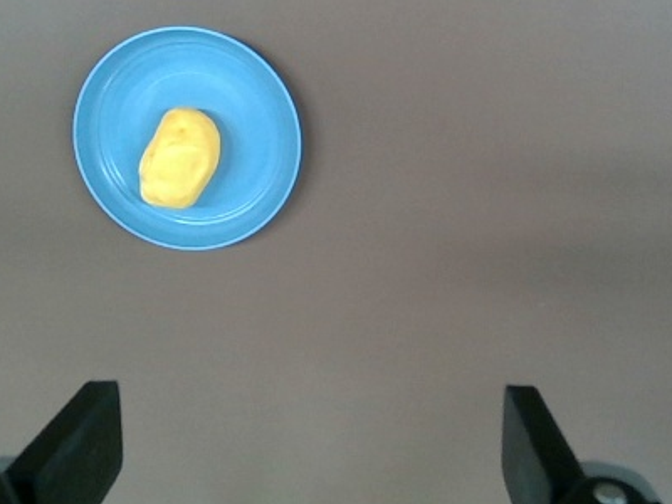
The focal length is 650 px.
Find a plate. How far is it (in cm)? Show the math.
Pixel: (113, 118)
Edges: (73, 138), (301, 138)
Apparent span = 301 - 73 = 228 px
Actual span ≈ 20.3 cm
Depth = focal length * actual span / apparent span = 650 * 20.3 / 228 = 57.9 cm
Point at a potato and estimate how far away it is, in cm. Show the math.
Pixel: (182, 158)
Edges: (157, 205), (204, 112)
Apparent span = sqrt((204 - 157)^2 + (205 - 112)^2) = 104 px
Actual span ≈ 9.0 cm
Depth = focal length * actual span / apparent span = 650 * 9.0 / 104 = 56.2 cm
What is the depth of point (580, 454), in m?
0.665
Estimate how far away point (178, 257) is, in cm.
61.9
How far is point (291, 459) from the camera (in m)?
0.669
